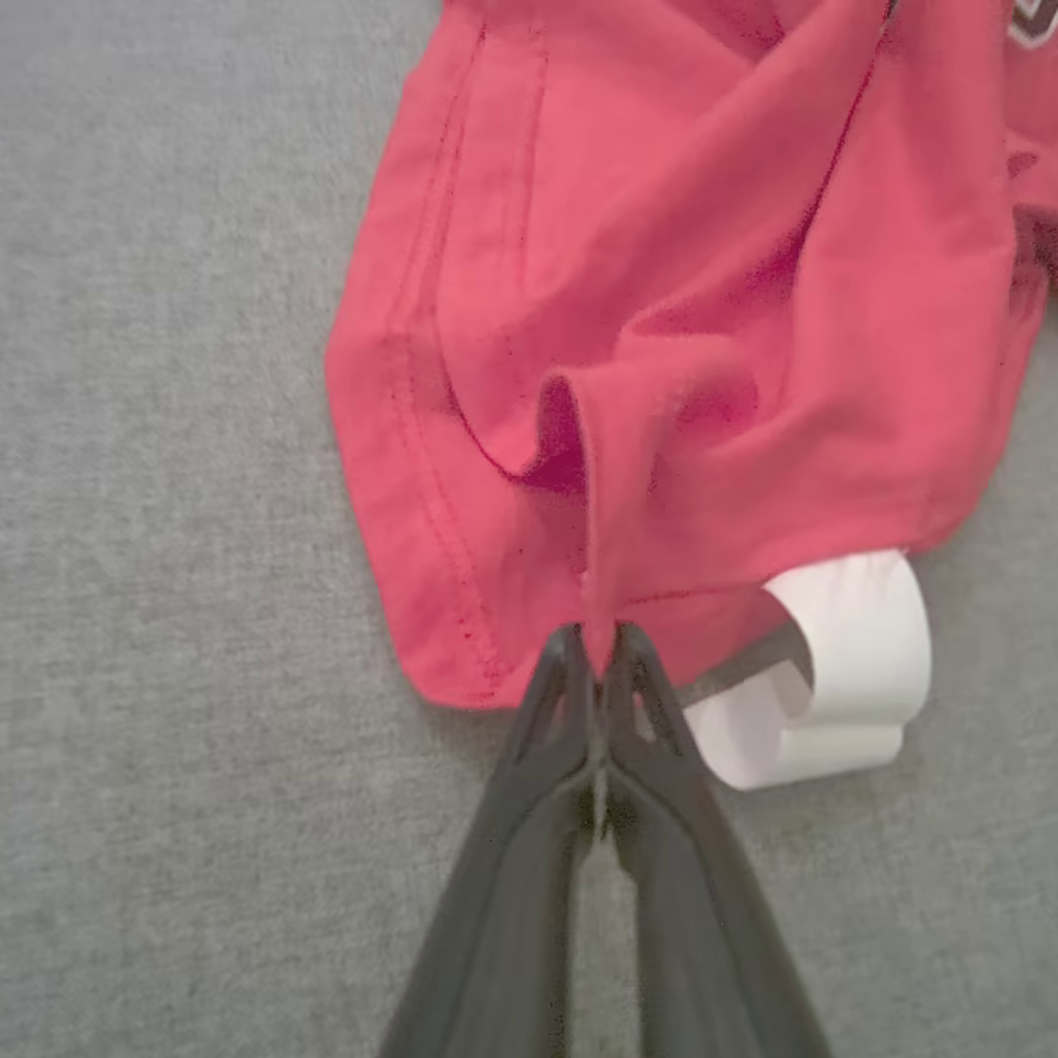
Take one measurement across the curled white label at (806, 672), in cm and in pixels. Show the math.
Real size ≈ 3.3 cm
Opposite edges: (723, 689), (930, 648)
Apparent size = √((930 - 723)² + (689 - 648)²) = 211 px
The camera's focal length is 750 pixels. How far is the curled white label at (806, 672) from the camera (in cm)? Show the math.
Depth = focal length × real size / apparent size = 750 × 3.3 / 211 = 11.7 cm
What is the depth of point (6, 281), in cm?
14.0
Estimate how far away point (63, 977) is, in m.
0.099
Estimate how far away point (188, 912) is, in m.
0.105
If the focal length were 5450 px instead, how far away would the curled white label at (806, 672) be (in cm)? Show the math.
Depth = focal length × real size / apparent size = 5450 × 3.3 / 211 = 85.2 cm
